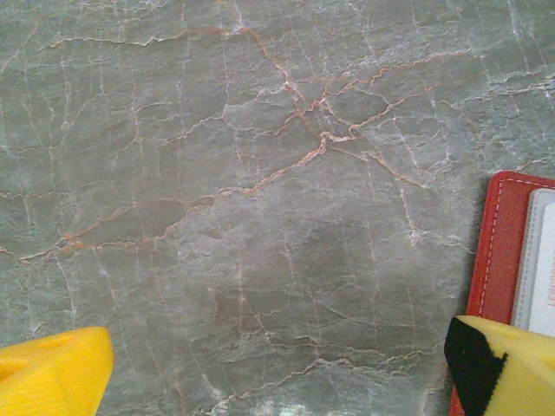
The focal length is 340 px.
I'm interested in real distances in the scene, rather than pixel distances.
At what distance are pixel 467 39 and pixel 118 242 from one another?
0.567ft

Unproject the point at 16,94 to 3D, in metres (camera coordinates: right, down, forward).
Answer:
(-0.129, -0.058, 0.170)

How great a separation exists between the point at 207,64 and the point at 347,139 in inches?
2.86

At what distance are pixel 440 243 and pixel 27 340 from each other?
0.606 ft

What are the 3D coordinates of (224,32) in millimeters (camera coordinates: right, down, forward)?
(-23, -81, 156)

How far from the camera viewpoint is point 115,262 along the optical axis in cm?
15.2

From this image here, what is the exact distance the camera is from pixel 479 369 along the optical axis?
79mm

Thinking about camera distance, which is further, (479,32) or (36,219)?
(36,219)

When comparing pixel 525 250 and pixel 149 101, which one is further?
pixel 149 101

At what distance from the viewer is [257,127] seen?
0.15 metres

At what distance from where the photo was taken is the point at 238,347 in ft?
0.46

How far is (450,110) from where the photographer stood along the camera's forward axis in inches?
5.41

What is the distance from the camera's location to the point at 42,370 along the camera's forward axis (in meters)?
0.07

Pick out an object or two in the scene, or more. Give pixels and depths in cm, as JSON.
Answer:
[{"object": "pale card", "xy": [539, 261], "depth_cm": 11.8}]

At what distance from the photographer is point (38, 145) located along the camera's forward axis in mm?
165

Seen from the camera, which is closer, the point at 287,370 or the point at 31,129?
the point at 287,370

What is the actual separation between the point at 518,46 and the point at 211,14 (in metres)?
0.13

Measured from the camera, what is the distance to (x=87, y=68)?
165 millimetres
